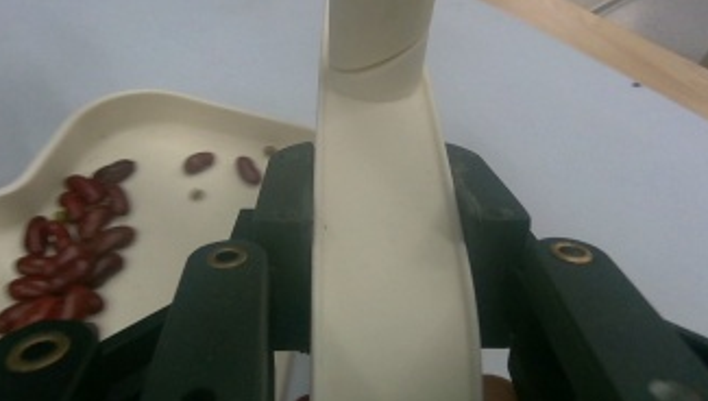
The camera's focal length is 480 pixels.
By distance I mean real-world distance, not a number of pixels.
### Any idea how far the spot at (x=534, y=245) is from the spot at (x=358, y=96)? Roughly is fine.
5 cm

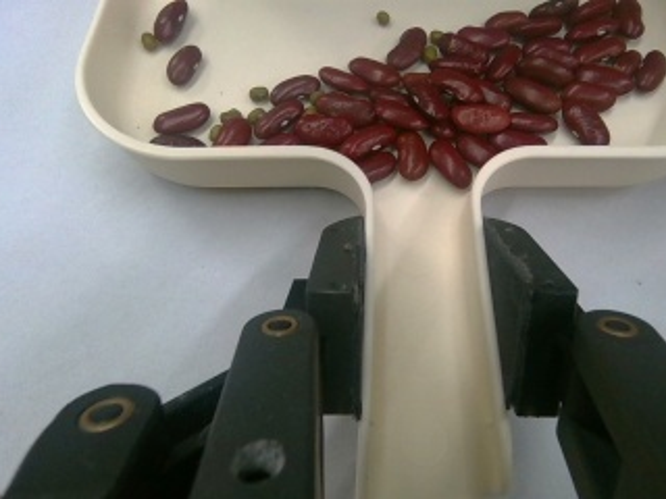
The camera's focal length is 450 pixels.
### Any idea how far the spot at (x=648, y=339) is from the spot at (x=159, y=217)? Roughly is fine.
12 cm

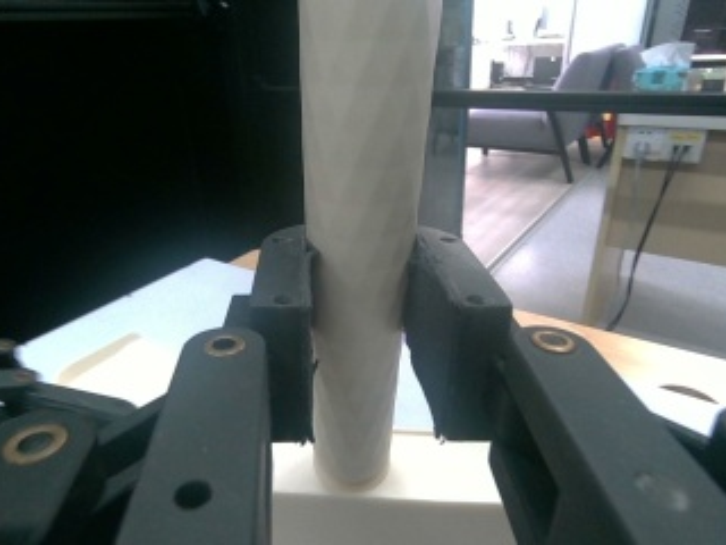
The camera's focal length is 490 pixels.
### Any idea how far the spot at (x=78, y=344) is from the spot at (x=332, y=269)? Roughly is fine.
48 cm

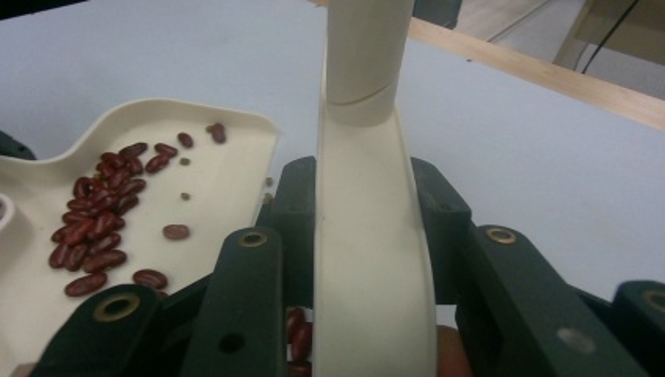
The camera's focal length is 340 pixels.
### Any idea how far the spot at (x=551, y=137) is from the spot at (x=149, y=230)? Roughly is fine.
28 cm

